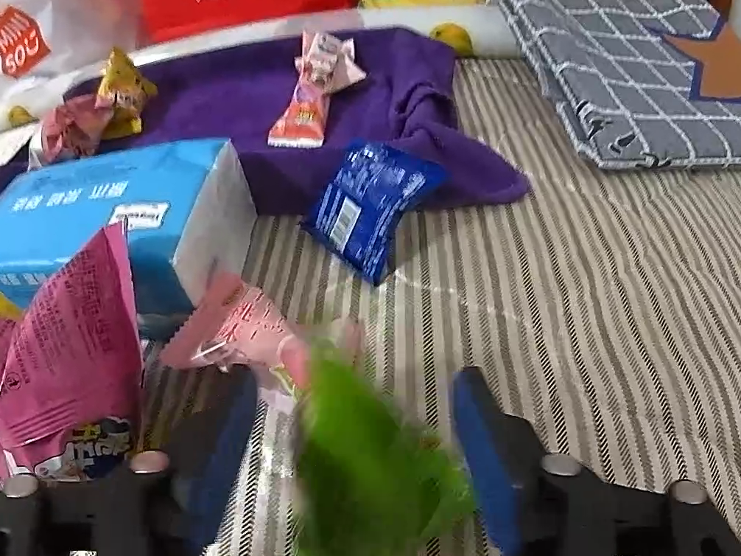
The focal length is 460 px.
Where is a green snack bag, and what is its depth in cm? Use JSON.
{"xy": [373, 505], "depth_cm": 10.3}
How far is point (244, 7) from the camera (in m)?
0.405
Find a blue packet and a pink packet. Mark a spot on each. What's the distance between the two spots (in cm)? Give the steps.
Blue packet: at (356, 215), depth ≈ 20.8 cm
Pink packet: at (61, 411), depth ≈ 11.2 cm
Offset across the image ≈ 11.2 cm
Depth offset = 20.8 - 11.2 = 9.6 cm
Straight-line distance = sqrt(offset across the image^2 + depth offset^2) = sqrt(11.2^2 + 9.6^2) = 14.8 cm
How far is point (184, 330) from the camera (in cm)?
15.9
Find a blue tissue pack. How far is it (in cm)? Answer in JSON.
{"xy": [184, 206], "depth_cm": 16.9}
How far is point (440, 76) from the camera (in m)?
0.323
